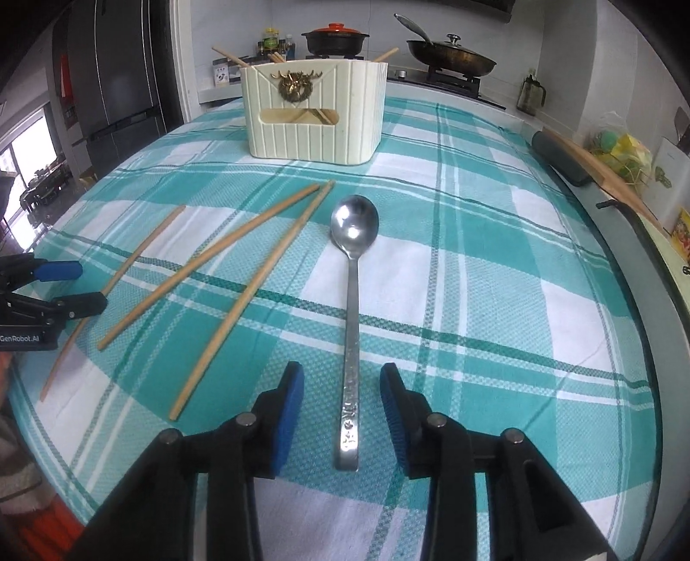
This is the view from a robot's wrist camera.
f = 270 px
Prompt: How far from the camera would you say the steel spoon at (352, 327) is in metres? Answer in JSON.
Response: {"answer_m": 0.144}

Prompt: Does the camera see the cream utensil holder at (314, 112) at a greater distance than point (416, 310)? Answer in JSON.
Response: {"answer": true}

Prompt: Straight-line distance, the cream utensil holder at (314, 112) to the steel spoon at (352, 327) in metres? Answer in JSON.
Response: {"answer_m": 0.233}

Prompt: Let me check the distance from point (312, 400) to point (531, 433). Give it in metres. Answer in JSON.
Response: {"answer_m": 0.124}

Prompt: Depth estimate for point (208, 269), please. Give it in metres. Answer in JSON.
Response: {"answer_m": 0.172}

